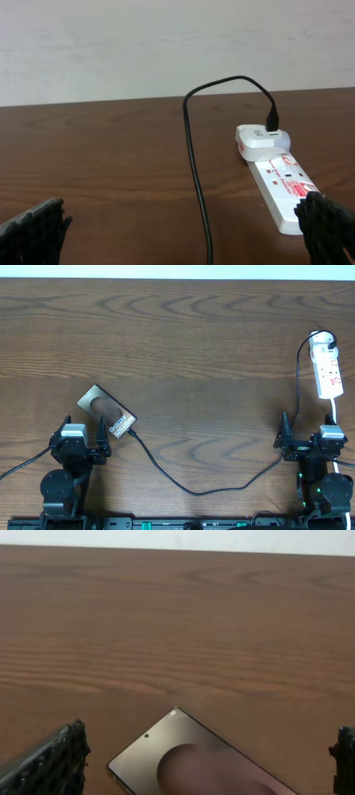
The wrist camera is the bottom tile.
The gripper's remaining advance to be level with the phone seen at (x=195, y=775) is 101 millimeters.
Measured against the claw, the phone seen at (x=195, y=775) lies left.
